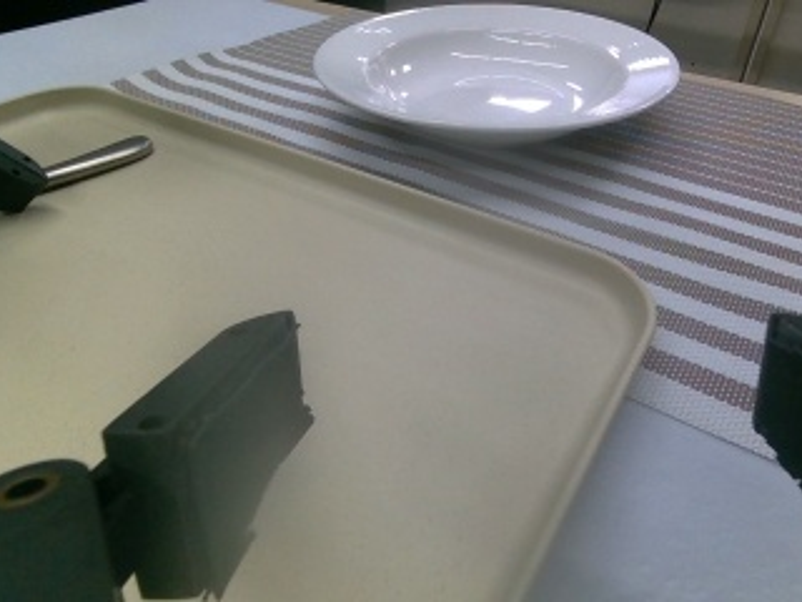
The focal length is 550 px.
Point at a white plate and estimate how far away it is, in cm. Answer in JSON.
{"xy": [494, 73], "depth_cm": 36.6}
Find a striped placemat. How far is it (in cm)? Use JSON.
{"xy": [715, 189], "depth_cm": 26.7}
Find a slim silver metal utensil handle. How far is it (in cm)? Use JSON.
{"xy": [129, 149], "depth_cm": 27.7}
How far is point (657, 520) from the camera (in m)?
0.14
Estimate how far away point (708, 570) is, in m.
0.13
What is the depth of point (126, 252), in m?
0.22
